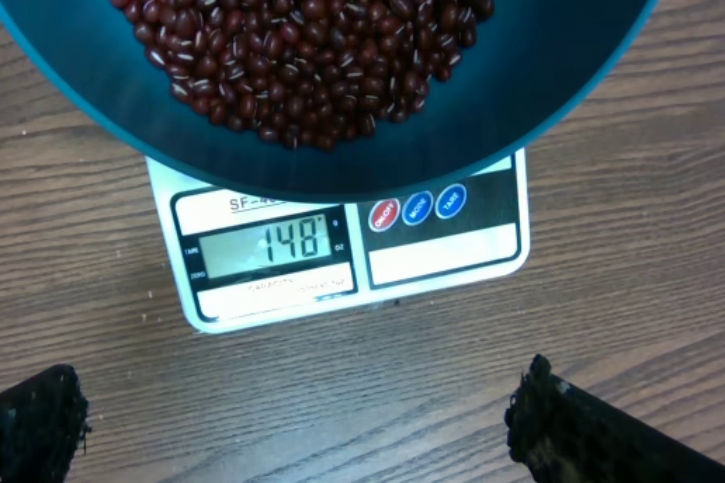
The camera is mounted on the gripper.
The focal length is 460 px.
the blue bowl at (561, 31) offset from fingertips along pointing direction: 2.6 inches
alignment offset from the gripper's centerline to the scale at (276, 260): Left 0.5 inches, then down 0.9 inches
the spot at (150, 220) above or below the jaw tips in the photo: Above
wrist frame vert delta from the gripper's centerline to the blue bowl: Up 2.6 inches
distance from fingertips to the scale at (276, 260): 3.9 inches
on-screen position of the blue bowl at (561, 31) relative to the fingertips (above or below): Above
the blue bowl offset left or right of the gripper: Right 2.8 inches
